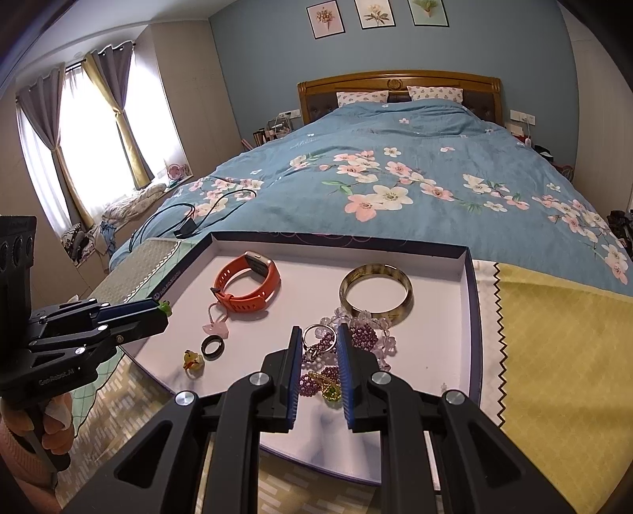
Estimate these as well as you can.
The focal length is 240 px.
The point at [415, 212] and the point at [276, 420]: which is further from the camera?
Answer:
The point at [415, 212]
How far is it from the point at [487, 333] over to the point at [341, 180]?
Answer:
453 millimeters
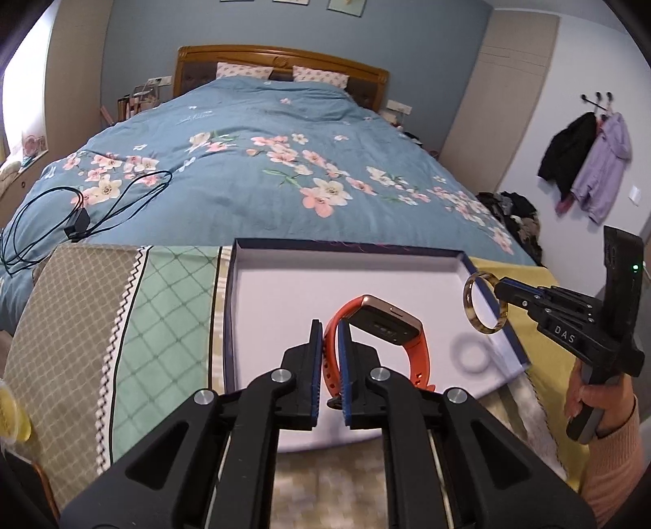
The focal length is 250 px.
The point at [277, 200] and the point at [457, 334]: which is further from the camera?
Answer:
The point at [277, 200]
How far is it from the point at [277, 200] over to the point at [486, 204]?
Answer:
1621 millimeters
